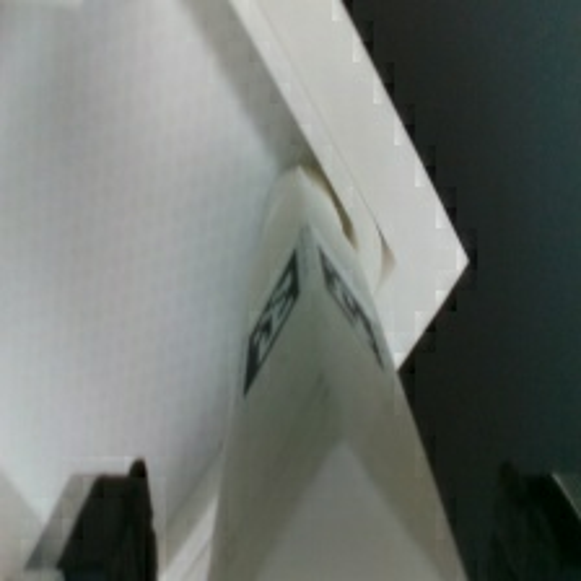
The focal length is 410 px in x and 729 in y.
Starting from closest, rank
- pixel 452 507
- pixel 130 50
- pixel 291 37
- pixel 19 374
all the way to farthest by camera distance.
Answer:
1. pixel 291 37
2. pixel 130 50
3. pixel 19 374
4. pixel 452 507

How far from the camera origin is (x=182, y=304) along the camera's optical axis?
0.19m

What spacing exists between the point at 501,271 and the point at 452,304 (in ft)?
0.08

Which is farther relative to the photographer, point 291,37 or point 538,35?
point 538,35

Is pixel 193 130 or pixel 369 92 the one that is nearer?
pixel 369 92

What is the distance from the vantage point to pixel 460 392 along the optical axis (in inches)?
8.01

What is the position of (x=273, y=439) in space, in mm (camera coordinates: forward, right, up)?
(69, -4, -15)

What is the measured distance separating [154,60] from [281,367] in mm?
121

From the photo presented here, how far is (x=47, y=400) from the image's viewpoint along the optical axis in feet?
0.64

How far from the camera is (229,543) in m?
0.07

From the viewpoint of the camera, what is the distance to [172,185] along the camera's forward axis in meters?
0.18

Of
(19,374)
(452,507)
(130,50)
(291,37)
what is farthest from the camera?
(452,507)

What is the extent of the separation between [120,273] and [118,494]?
12.3 cm

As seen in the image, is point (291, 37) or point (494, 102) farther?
point (494, 102)

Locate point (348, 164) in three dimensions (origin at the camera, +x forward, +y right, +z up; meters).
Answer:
(0.151, 0.020, 0.025)

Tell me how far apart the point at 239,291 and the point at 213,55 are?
0.193ft

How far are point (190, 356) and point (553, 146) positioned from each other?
0.568 feet

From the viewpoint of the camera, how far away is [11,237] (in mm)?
181

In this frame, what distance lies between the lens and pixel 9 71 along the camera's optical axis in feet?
0.55

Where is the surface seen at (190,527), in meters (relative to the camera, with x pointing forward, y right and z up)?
(0.189, -0.048, -0.062)

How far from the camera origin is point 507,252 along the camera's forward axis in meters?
0.19

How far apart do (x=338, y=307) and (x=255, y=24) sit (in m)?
0.08

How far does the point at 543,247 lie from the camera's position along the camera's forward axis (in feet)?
0.62
